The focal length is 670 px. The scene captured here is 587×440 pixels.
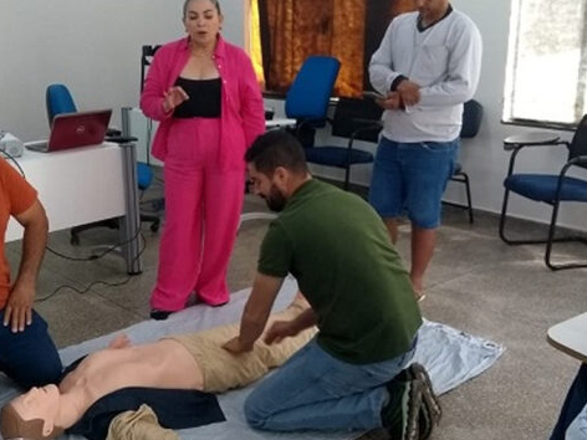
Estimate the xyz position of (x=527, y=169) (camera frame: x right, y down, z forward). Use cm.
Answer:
(155, -33, 454)

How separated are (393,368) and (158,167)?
172 inches

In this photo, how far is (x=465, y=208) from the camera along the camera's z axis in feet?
16.2

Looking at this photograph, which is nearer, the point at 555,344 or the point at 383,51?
the point at 555,344

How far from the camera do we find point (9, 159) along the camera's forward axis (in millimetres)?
3077

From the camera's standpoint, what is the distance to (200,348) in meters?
2.34

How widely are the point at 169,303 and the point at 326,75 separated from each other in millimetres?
2539

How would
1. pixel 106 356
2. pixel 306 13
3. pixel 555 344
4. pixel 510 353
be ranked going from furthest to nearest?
1. pixel 306 13
2. pixel 510 353
3. pixel 106 356
4. pixel 555 344

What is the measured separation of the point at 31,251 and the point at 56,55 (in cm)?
365

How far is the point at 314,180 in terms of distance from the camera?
2.06 m

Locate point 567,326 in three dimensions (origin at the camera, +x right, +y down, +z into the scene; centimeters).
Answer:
(55, 21, 139)

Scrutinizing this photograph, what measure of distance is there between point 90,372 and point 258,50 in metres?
4.50

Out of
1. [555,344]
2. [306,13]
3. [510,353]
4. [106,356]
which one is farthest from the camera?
[306,13]

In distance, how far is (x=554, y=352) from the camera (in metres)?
2.78

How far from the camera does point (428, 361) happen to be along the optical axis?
268 centimetres

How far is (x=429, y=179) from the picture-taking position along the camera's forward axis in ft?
9.97

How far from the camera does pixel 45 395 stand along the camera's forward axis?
6.61 ft

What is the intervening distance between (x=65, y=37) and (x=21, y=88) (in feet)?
1.90

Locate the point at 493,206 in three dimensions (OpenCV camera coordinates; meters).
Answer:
(1.40, -0.09, 4.79)

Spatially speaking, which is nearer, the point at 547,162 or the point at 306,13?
the point at 547,162

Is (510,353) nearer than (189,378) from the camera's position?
No

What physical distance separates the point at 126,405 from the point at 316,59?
3.60 m

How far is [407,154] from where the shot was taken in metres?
3.05
